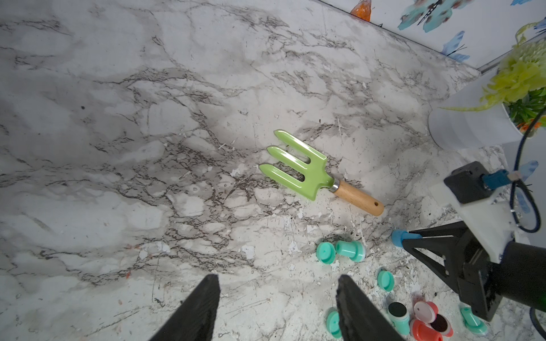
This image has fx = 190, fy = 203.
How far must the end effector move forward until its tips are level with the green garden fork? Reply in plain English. Around 7.1 inches to go.
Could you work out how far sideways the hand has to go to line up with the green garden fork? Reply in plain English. I'd say 2.4 inches right.
